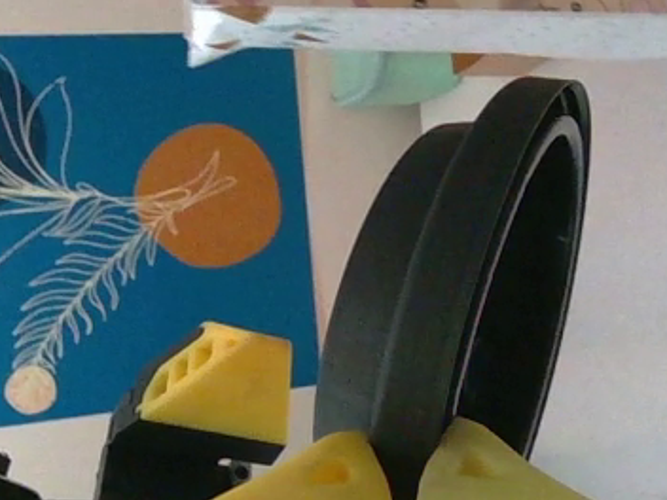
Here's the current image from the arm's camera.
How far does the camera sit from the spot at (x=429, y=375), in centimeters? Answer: 8.4 cm
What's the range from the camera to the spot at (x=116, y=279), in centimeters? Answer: 83.2 cm
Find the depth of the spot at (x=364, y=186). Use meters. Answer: 0.883 m
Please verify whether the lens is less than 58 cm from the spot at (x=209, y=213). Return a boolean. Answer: False
